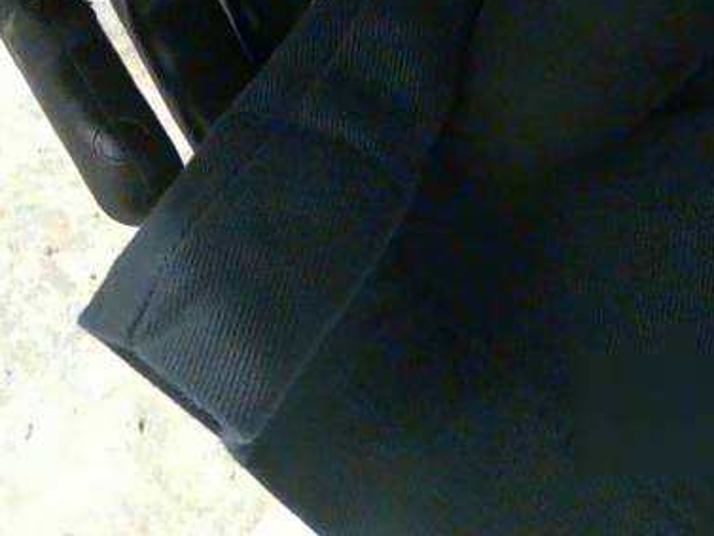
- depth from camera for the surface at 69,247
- 456 mm
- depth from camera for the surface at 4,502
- 444 mm
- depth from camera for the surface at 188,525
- 476 mm
